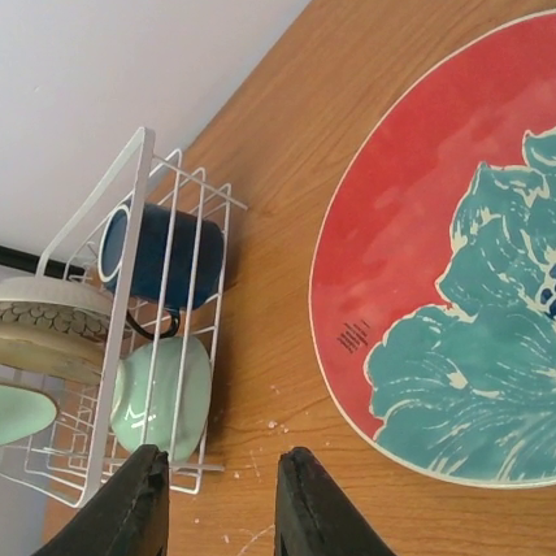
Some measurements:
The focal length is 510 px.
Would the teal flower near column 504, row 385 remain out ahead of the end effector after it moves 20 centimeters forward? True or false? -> false
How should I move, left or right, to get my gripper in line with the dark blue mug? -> left
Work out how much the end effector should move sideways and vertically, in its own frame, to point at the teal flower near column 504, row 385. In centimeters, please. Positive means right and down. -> 11.9, 6.2
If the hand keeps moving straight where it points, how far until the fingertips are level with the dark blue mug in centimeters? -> 31.1
